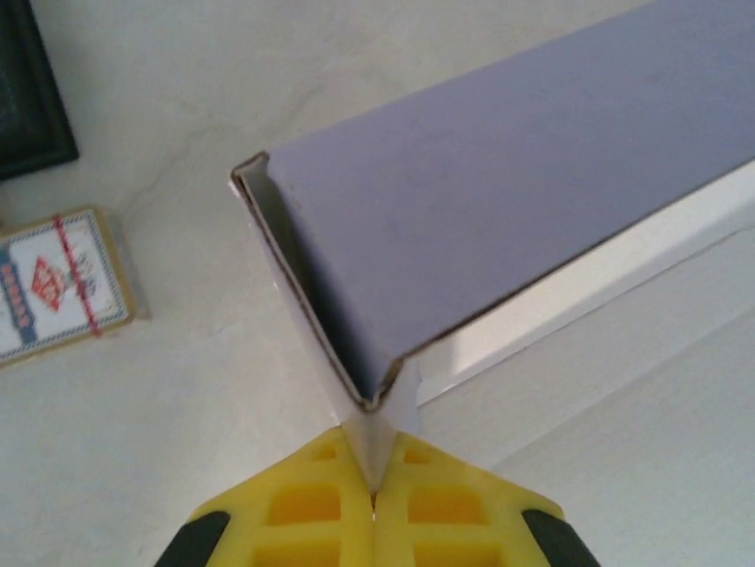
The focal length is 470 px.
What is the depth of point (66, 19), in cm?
23.3
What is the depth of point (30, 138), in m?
0.202
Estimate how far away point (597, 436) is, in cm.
23.4
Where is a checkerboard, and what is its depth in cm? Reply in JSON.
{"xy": [30, 95], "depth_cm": 20.6}
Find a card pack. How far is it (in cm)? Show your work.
Location: (54, 282)
Edge pixels: (36, 222), (72, 342)
Span in the image = sqrt((72 - 36)**2 + (342 - 222)**2) = 125 px
Physical span ~ 5.7 cm
Distance from the camera = focal length * physical span / span in the image = 470 * 5.7 / 125 = 21.4 cm
